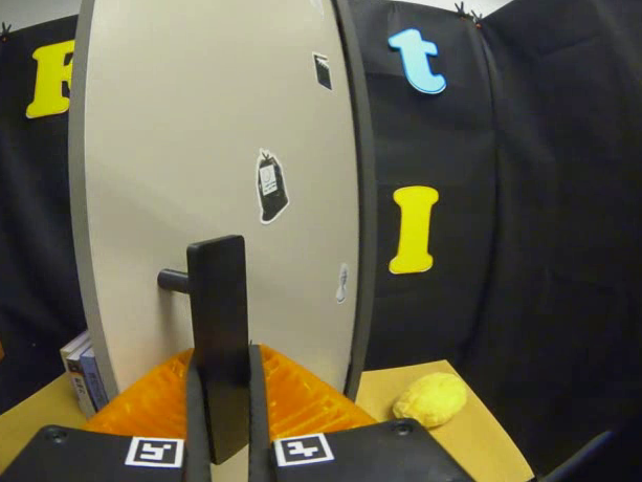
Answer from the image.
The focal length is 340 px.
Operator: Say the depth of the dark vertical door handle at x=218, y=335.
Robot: 0.117 meters.
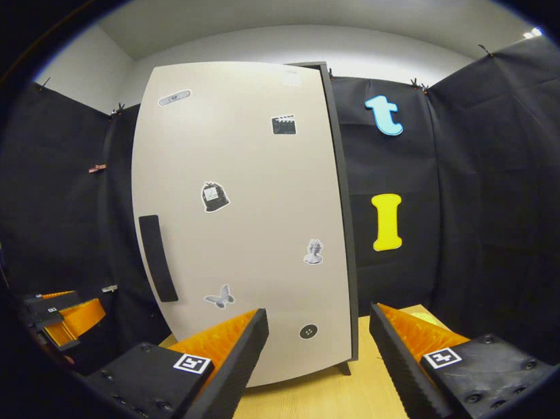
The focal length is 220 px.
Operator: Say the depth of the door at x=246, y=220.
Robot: 0.288 meters.
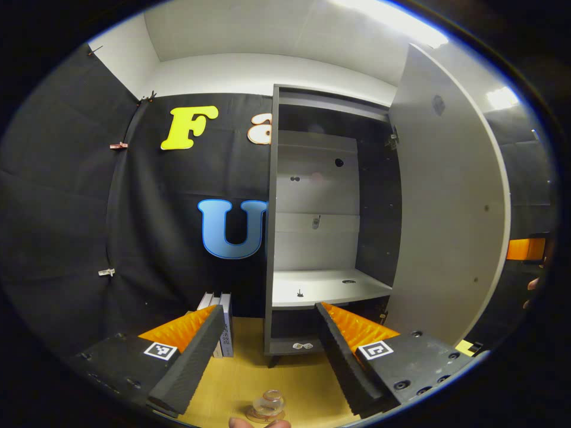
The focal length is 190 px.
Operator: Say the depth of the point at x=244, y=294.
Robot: 0.789 meters.
